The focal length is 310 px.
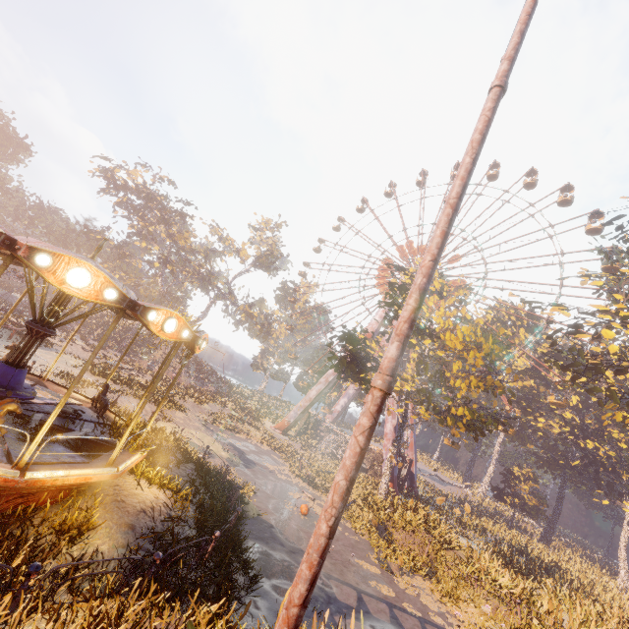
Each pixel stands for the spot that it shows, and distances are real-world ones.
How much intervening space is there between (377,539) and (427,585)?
3.26 metres

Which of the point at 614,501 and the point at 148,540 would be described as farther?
the point at 614,501

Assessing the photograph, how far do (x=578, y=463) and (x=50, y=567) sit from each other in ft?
197

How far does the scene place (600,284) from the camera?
1800 cm

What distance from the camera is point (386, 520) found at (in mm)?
19375

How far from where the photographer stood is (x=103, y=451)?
32.4 ft

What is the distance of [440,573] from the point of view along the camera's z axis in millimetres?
15383

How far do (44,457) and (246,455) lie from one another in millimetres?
17418

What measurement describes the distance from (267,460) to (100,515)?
18713 mm

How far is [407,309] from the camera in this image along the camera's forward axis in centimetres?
309

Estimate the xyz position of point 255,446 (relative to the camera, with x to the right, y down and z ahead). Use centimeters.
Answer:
(-509, 1132, 2694)

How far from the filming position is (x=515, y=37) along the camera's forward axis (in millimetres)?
4137

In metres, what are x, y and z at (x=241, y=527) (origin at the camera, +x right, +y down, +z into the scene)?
(-2.74, 7.96, 11.77)

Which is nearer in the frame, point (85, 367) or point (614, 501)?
point (85, 367)

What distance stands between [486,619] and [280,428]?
97.4ft

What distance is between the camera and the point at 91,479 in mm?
6727

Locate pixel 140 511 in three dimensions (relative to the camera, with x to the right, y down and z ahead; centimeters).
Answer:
(-407, 460, 734)

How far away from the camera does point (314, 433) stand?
40094 millimetres

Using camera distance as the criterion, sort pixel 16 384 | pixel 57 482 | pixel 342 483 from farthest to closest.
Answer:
pixel 16 384 > pixel 57 482 > pixel 342 483

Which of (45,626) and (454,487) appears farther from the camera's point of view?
(454,487)

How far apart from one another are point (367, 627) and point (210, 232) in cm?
5453

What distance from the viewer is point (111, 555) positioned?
244 inches

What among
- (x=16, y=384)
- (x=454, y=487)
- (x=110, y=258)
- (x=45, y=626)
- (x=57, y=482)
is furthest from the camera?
(x=110, y=258)
